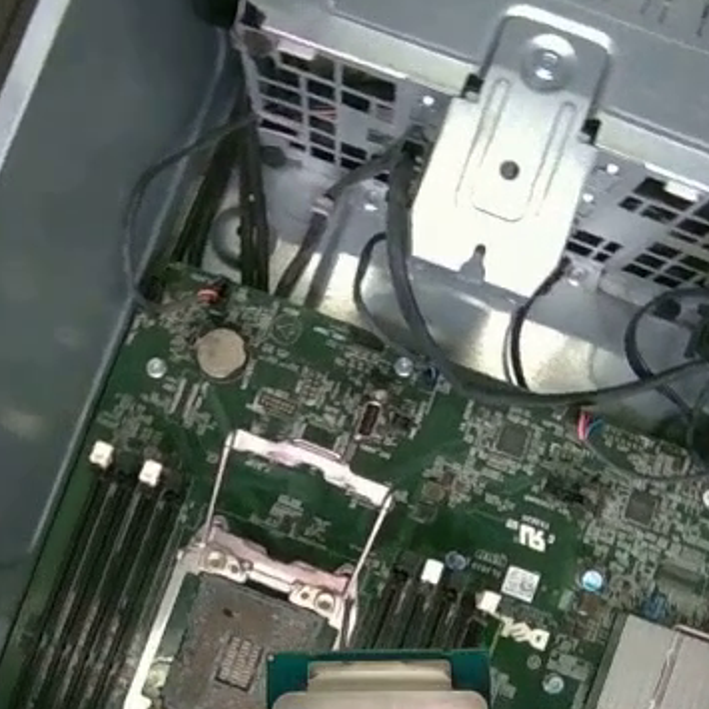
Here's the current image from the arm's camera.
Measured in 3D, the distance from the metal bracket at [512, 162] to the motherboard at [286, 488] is 5.8in.
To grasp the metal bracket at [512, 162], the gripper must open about 1.8in.
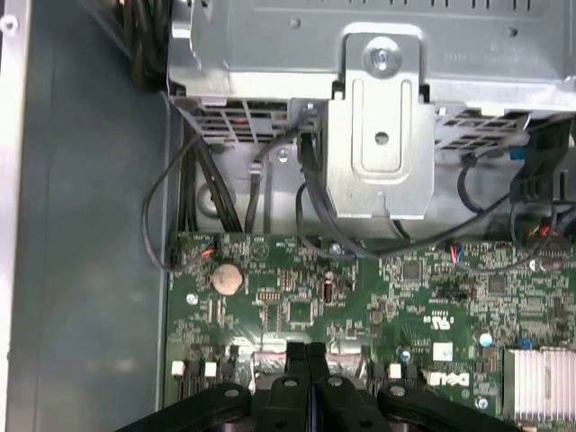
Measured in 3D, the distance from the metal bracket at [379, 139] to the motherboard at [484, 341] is 6.3in.
